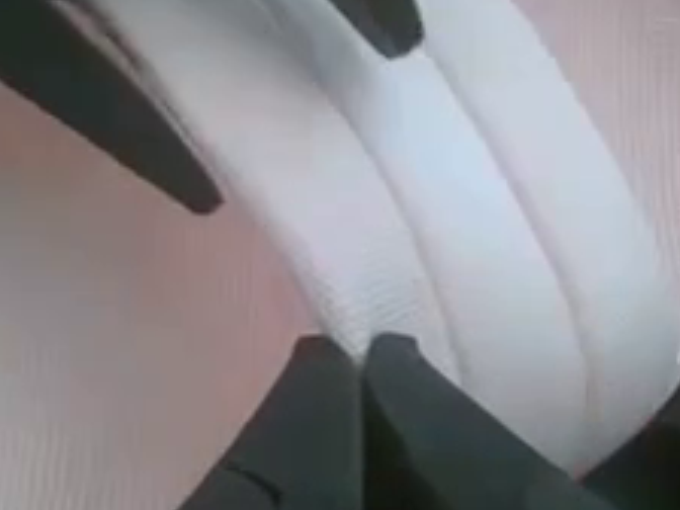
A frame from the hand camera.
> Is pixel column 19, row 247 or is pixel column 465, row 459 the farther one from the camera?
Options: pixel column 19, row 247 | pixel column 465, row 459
pixel column 19, row 247
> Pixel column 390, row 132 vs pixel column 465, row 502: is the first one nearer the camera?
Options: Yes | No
No
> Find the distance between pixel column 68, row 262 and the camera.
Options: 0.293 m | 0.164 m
0.164 m
